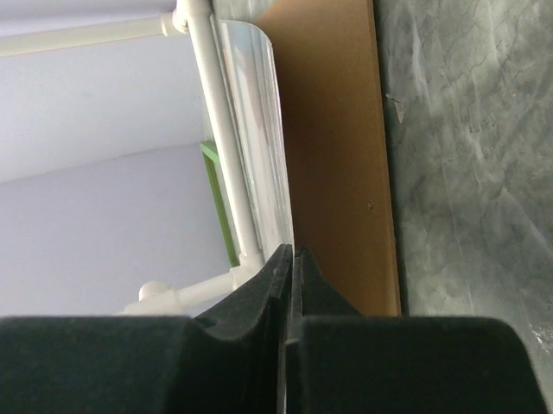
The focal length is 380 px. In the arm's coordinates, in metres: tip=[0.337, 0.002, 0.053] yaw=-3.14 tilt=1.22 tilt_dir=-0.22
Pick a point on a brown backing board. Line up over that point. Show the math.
Brown backing board: at (320, 30)
Where the gripper would land: (341, 240)
Gap right in the image ~ -0.038 m
Gap up in the image ~ 0.072 m
Image right, in the arm's axes = (cos(yaw), sin(yaw)) = (cos(-3.14), sin(-3.14)) = (-1.000, -0.002)
Image up, in the arm's axes = (-sin(yaw), cos(yaw)) = (0.002, -1.000)
Move = gap right * image right + gap up * image up = -0.038 * (-1.000, -0.002) + 0.072 * (0.002, -1.000) = (0.038, -0.072) m
Goal = tip + move = (0.337, 0.002) + (0.038, -0.072) = (0.375, -0.070) m
Distance to move = sqrt(0.038**2 + (-0.072)**2) = 0.081 m
Lined up to begin with (within 0.02 m)? 0.081 >= 0.02, so no
